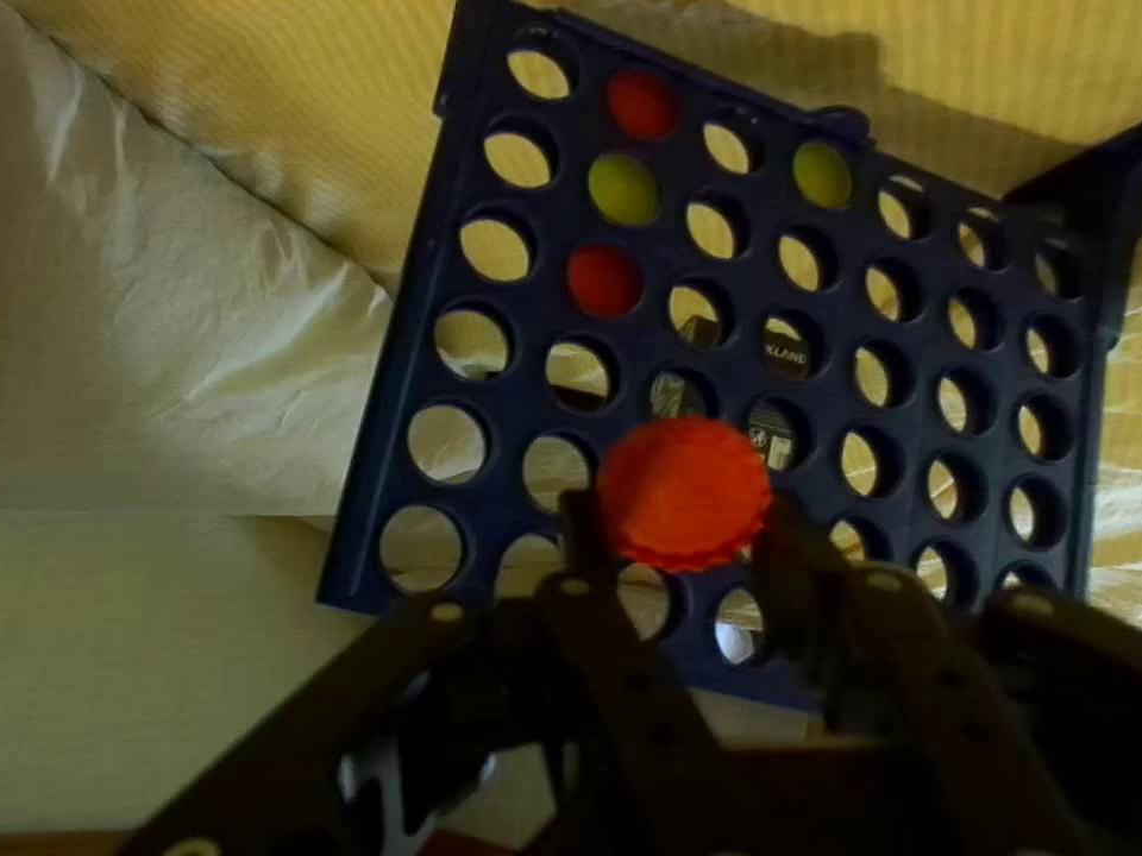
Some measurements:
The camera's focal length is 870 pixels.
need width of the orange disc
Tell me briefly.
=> My estimate is 3.2 centimeters.
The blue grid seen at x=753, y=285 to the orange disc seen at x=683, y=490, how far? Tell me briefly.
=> Roughly 12.6 centimeters.
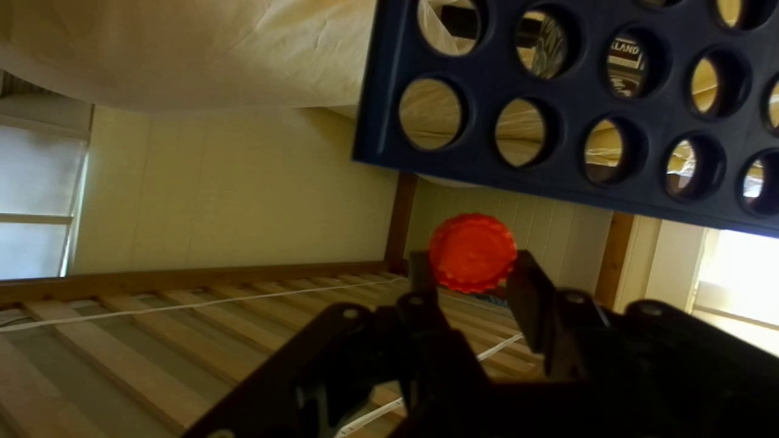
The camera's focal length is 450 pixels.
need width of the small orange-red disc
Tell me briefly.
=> My estimate is 3.1 centimeters.
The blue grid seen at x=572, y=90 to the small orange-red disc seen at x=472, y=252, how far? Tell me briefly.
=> Roughly 6.7 centimeters.
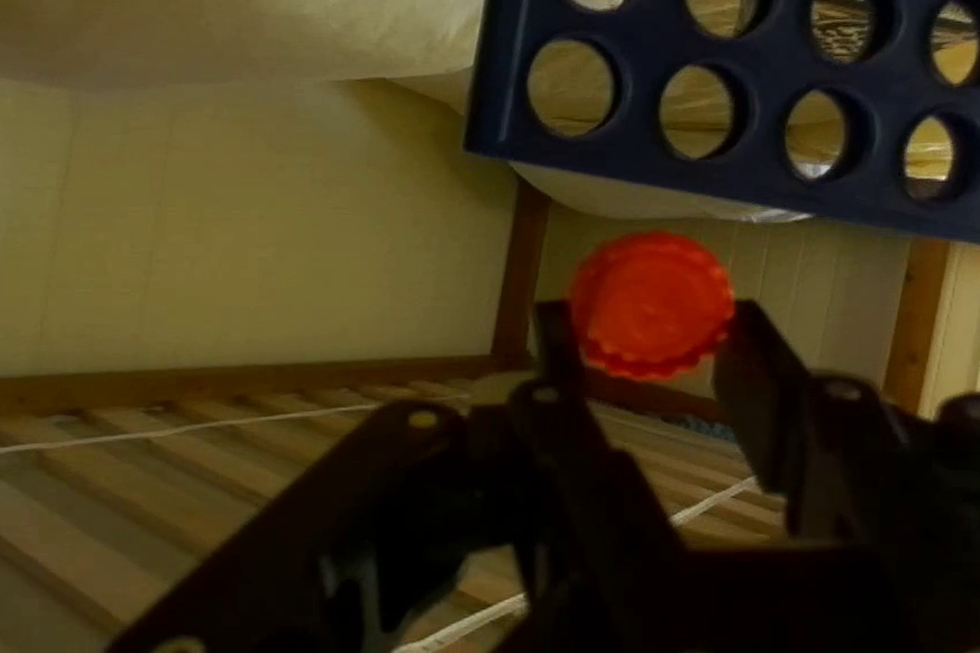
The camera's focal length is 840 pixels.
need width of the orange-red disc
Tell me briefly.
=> My estimate is 3.1 centimeters.
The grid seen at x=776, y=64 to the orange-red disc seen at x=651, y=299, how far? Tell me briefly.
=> Roughly 9.3 centimeters.
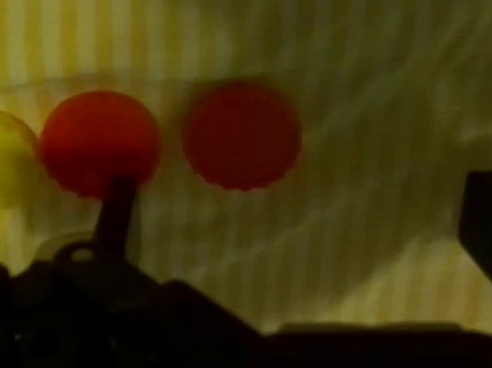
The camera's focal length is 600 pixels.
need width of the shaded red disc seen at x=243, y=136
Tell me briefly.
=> My estimate is 3.0 centimeters.
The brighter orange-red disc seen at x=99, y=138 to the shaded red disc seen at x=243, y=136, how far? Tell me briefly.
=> Roughly 3.6 centimeters.
